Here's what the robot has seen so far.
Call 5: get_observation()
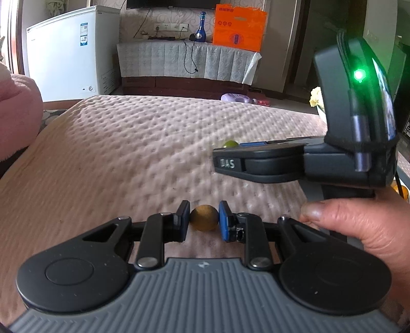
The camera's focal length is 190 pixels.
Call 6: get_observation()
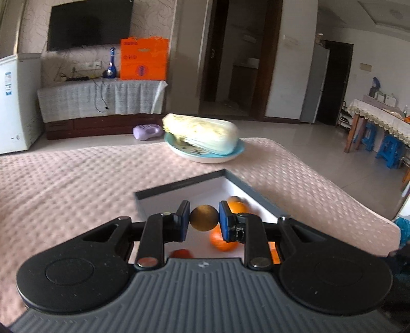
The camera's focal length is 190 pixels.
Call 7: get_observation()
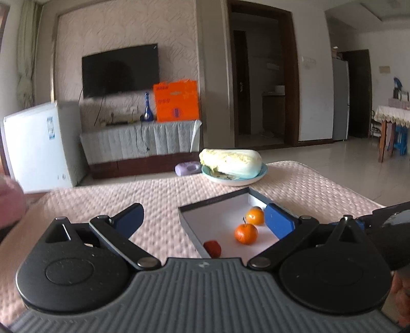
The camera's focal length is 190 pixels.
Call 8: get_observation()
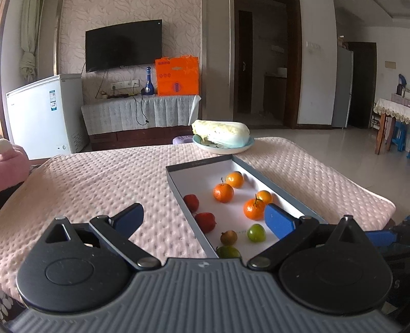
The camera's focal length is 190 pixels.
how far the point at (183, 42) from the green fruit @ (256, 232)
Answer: ~222 cm
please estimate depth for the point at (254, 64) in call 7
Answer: ~325 cm
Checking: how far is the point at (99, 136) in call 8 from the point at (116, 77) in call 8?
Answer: ~73 cm
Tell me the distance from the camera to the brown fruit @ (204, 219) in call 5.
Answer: ~13 cm
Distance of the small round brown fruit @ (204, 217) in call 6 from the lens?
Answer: ~13 cm
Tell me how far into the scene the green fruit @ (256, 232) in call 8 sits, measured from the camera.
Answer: ~26 cm
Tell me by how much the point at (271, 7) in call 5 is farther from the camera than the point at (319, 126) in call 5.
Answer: ~102 cm
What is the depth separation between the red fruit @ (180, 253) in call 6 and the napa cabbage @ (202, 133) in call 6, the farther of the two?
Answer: ~26 cm
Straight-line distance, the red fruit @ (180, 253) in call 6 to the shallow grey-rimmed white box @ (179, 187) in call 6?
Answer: ~13 cm
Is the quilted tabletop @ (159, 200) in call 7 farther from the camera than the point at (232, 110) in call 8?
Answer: no
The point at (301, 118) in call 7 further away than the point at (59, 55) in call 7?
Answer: yes
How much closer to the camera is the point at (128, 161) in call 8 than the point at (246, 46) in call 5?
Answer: 82 cm
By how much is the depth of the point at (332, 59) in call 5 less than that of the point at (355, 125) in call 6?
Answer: 183 cm
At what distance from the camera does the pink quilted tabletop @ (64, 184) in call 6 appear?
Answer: ~30 cm
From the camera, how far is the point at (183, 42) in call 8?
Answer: ~191 cm
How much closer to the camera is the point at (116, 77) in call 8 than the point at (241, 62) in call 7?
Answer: 128 cm
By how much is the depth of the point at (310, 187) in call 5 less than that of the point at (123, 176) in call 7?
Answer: 169 cm
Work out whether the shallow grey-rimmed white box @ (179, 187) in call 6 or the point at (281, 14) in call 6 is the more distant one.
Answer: the point at (281, 14) in call 6
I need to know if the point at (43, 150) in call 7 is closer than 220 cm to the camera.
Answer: yes
